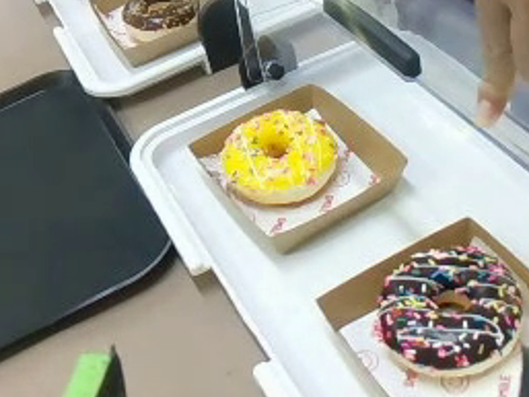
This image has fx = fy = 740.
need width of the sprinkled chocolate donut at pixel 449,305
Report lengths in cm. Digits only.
8.9
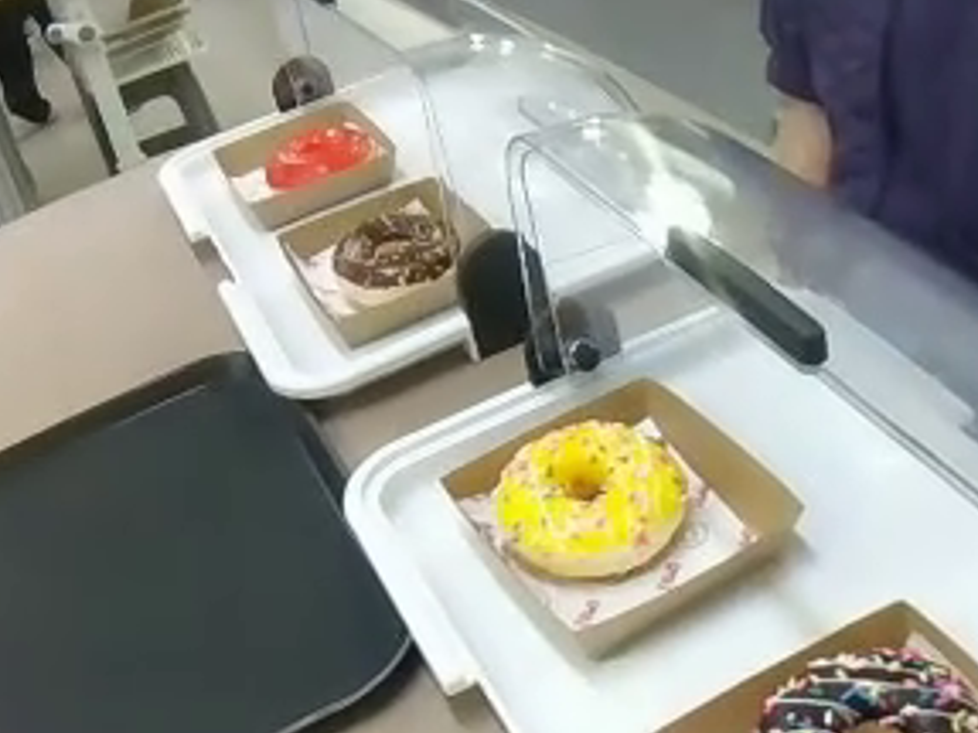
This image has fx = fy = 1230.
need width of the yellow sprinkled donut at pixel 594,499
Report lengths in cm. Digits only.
9.2
